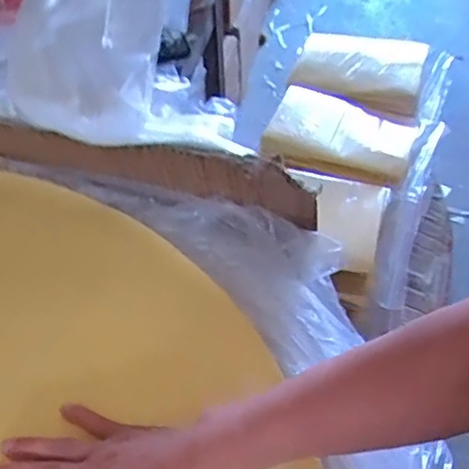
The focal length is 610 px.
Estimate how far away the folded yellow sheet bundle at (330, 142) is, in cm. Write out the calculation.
Opposite edges: (269, 120), (408, 165)
Physical span ≈ 21.4 cm
Span in the image = √((408 − 269)² + (165 − 120)²) = 146 px
Distance = focal length × physical span ÷ span in the image = 610 × 21.4 ÷ 146 = 89.4 cm
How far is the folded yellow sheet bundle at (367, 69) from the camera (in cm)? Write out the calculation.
Opposite edges: (297, 58), (421, 83)
Physical span ≈ 20.3 cm
Span in the image = √((421 − 297)² + (83 − 58)²) = 126 px
Distance = focal length × physical span ÷ span in the image = 610 × 20.3 ÷ 126 = 98.3 cm
